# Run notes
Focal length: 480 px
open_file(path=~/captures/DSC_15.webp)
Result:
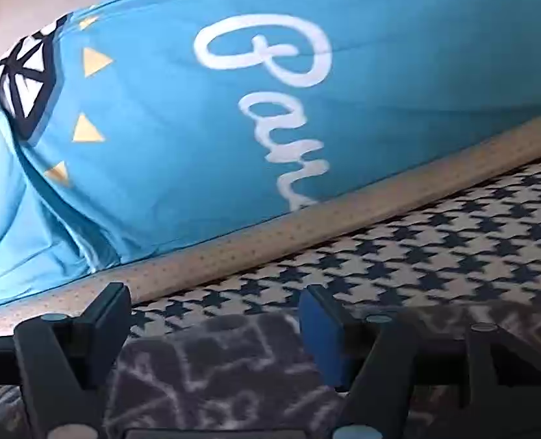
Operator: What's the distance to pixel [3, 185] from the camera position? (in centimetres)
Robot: Close to 30.2 cm.
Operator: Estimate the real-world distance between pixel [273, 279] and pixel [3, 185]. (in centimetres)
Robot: approx 19.7 cm
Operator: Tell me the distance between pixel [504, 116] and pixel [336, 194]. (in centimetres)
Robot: They're about 14.1 cm apart.
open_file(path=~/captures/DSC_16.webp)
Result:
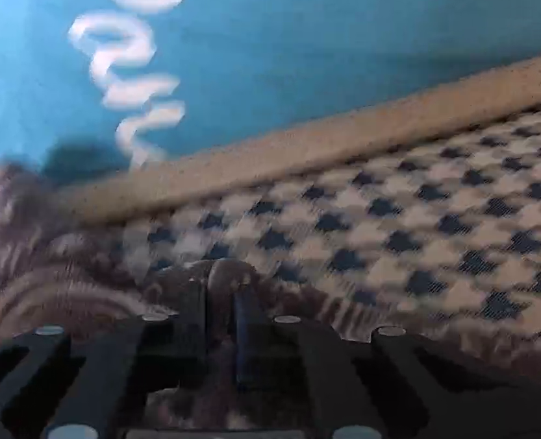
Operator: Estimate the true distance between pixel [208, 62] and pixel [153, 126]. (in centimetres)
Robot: Roughly 4.4 cm.
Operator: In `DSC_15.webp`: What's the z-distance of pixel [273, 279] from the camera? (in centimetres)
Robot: Maybe 29.6 cm.
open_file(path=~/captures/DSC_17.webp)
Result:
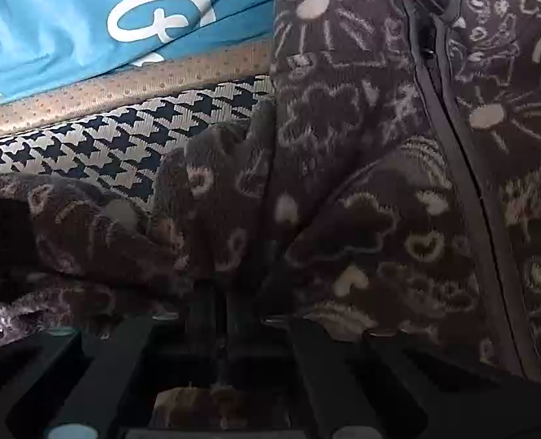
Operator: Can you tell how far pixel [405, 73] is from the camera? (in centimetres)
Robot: 20.8 cm, roughly.
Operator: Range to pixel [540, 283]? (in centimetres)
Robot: That's 15.4 cm.
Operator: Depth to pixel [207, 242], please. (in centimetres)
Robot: Depth: 15.3 cm.
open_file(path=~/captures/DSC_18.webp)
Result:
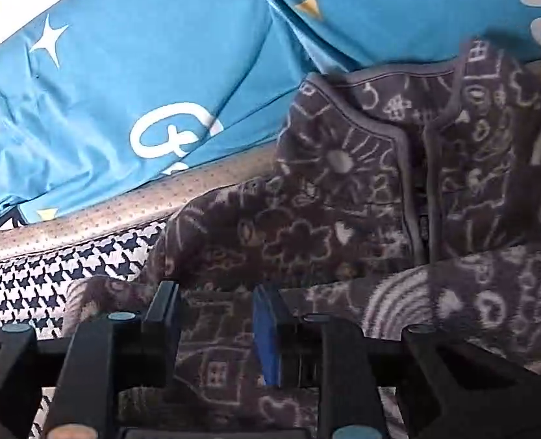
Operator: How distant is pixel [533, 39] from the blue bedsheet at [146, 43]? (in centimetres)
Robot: Roughly 27.4 cm.
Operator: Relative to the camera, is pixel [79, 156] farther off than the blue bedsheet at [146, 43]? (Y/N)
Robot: Y
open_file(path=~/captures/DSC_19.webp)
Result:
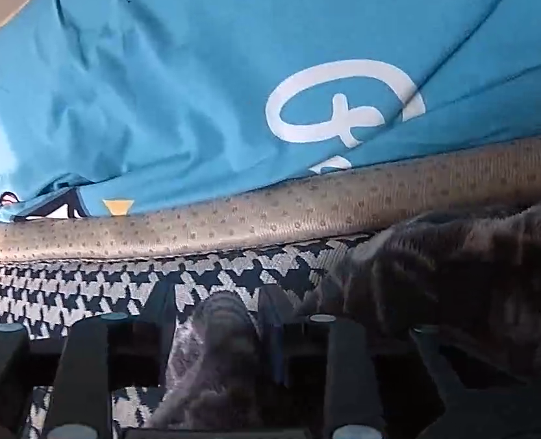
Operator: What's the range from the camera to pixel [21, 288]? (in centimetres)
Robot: Maybe 32.4 cm.
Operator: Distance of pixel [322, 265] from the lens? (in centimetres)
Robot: I'd estimate 20.9 cm.
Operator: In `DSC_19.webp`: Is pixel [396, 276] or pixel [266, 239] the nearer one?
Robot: The closer one is pixel [396, 276].
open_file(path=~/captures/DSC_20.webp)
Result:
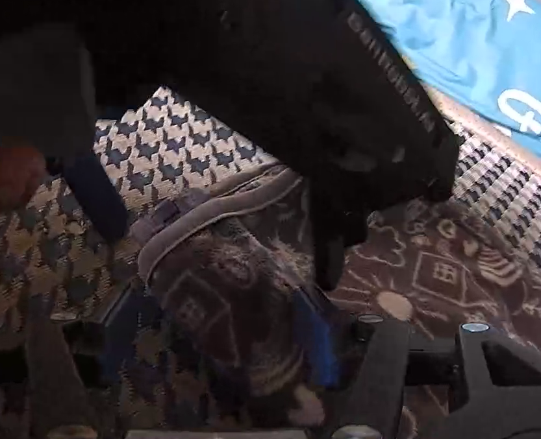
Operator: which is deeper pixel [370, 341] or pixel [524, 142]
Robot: Probably pixel [524, 142].
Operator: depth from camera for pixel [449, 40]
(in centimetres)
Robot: Roughly 51.7 cm from the viewpoint.
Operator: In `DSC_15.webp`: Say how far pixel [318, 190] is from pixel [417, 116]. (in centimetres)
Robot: I'd say 8.6 cm.
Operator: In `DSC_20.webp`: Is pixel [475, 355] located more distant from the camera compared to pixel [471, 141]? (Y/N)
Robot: N
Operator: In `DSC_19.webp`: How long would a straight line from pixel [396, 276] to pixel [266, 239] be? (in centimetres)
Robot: 10.9 cm or so.
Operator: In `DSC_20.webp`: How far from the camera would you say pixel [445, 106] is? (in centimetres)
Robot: Roughly 50.2 cm.
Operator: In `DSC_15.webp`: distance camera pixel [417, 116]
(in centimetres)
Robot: 31.8 cm, roughly.
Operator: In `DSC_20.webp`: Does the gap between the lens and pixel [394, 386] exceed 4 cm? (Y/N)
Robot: Y
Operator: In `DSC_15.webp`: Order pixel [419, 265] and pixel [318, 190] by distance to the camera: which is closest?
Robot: Pixel [419, 265].
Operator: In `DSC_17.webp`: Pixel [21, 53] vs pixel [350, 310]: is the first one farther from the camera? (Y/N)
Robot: Y
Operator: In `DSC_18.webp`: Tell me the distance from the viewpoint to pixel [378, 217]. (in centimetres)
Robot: It's 24.0 cm away.
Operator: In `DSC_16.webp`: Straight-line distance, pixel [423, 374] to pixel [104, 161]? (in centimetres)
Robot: 21.4 cm
